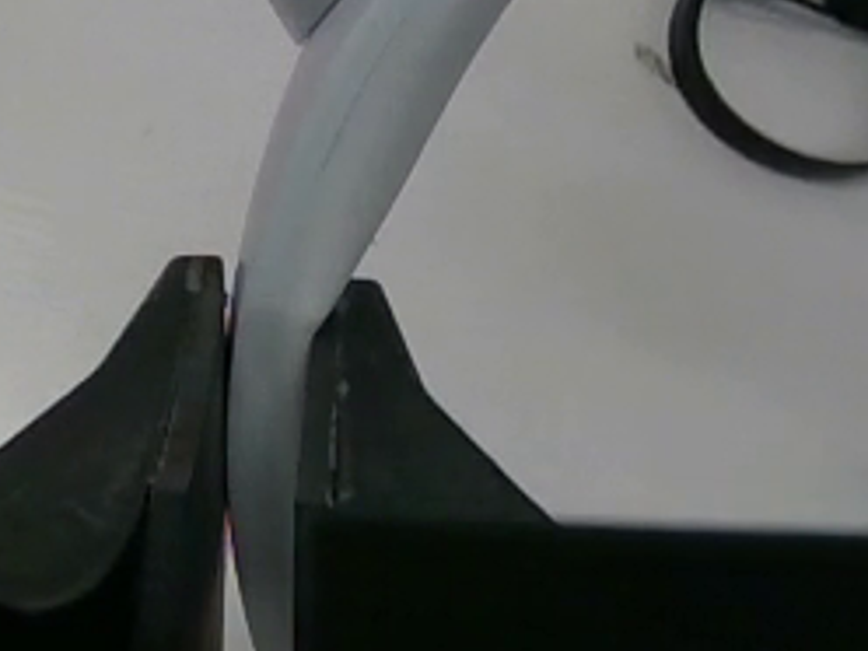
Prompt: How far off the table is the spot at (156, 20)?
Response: 0.0 centimetres.

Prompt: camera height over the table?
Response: 59.1 centimetres.

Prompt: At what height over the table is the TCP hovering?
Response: 45.0 centimetres.

